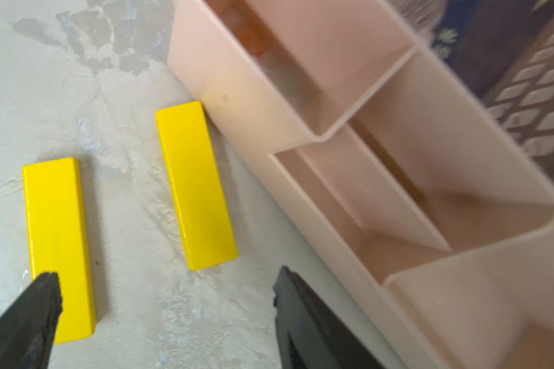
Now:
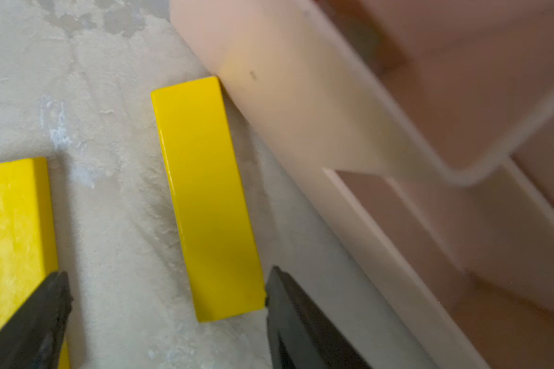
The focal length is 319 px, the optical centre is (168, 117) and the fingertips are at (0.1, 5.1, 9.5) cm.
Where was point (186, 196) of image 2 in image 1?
[180, 183]
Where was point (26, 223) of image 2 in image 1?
[68, 204]
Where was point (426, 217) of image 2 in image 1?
[337, 192]
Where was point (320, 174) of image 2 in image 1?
[266, 159]
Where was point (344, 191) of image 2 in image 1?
[281, 168]
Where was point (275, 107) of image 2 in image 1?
[238, 119]
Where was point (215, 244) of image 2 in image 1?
[200, 216]
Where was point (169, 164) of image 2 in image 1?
[168, 161]
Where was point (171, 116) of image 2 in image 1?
[169, 127]
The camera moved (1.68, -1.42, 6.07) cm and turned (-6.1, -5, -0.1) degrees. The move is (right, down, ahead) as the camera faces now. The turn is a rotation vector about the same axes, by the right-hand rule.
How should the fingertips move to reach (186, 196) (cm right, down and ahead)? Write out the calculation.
Same point in image 1: (180, 183)
Lens distortion: small
Without the rotation = (180, 183) rotated by (6.1, 5, 0.1) degrees = (208, 149)
Parallax in y = 149 - 196 = -47 px
Pixels from centre = 149 - 117 = 32 px
Depth = (focal length × move down - pixels from centre × move ahead) / parallax = (319 × (-1.42) - 32 × 6.07) / (-47) = (-452.98 - 194.24) / (-47) = -647.22 / (-47) = 13.8 cm
Right of the camera ≈ 0.7 cm
Down from the camera ≈ 3.2 cm
From the fingertips = (right, down, depth) - fingertips = (0.7, 3.2, 13.8) - (0.1, 5.1, 9.5) = (0.6, -1.9, 4.3) cm
Is that point where the fingertips would close? no
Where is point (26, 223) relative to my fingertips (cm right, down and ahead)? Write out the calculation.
Same point in image 1: (68, 204)
Lens distortion: small
Without the rotation = (68, 204) rotated by (6.1, 5, 0.1) degrees = (100, 167)
Parallax in x = 100 - 26 = 74 px
Pixels from centre = 100 - 168 = -68 px
Depth = (focal length × move right - pixels from centre × move ahead) / parallax = (319 × 1.68 - (-68) × 6.07) / 74 = (535.92 - (-412.76)) / 74 = 948.68 / 74 = 12.8 cm
Right of the camera ≈ -5.7 cm
Down from the camera ≈ 4.0 cm
From the fingertips = (right, down, depth) - fingertips = (-5.7, 4.0, 12.8) - (0.1, 5.1, 9.5) = (-5.8, -1.1, 3.3) cm
Is that point where the fingertips would close? no
